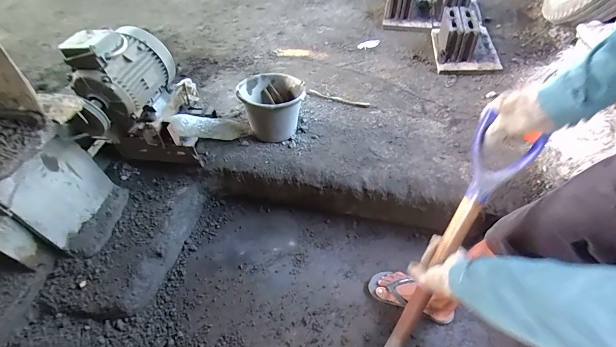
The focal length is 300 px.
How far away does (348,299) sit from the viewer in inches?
39.78

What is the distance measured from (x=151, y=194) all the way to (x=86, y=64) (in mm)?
475

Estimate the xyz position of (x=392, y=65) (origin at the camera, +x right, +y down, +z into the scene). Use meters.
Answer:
(0.438, -0.560, 1.562)

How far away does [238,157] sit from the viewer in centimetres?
115.2

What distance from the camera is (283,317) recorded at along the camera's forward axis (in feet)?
3.203

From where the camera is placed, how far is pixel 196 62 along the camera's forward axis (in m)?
1.678

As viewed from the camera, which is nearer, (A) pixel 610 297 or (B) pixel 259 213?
(A) pixel 610 297

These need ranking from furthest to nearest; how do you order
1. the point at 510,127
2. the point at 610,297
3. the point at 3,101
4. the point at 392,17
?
1. the point at 392,17
2. the point at 510,127
3. the point at 3,101
4. the point at 610,297

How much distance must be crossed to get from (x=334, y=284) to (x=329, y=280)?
0.067 ft

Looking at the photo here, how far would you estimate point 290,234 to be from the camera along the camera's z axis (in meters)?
1.162

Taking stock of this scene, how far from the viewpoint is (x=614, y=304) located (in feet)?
0.698

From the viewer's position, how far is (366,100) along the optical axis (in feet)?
4.646

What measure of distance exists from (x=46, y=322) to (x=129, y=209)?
385mm

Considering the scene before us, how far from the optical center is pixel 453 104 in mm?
1350

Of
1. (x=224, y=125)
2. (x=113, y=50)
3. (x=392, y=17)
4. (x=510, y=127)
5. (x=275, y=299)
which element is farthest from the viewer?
(x=392, y=17)

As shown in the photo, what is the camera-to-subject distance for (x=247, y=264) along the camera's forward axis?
43.00 inches

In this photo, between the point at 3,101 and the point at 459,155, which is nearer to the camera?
the point at 3,101

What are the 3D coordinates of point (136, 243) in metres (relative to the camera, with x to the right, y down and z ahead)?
(-0.571, 0.234, 1.004)

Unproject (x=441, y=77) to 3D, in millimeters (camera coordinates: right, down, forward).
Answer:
(654, -473, 1480)

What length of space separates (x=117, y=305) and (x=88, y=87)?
0.653 m

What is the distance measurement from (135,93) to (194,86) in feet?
1.966

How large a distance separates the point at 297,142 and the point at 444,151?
1.845 feet

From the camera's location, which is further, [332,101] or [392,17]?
[392,17]
